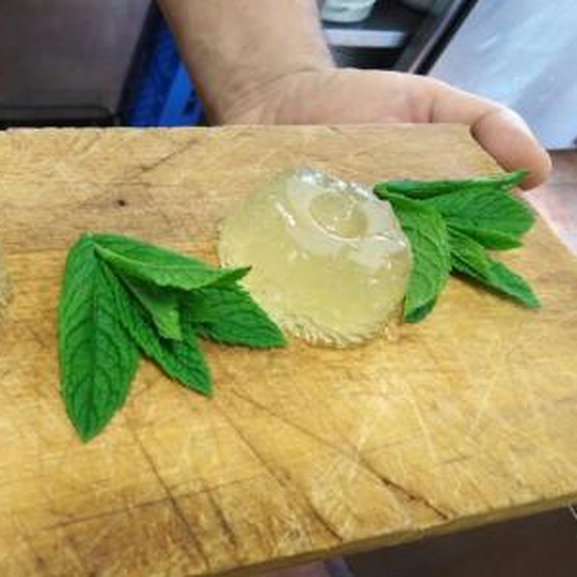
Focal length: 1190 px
* **far object the point at <310, 45> vs the green mint leaf at <93, 341>:** point at <310, 45>
* **the mint sprig at <145, 322> depth from viewpoint (centimeters):** 36
* **camera-to-point at <22, 141> distance (centimeters):** 40
* **the point at <99, 154> depth estimate (centimeters):** 41
* **measured depth of the point at <14, 289> (centimeters):** 37
* **d(the green mint leaf at <93, 341>, the point at <22, 141>) (centimeters):** 9
* **straight-line distance the mint sprig at <145, 322> to the point at <310, 45> (centimeters):** 20
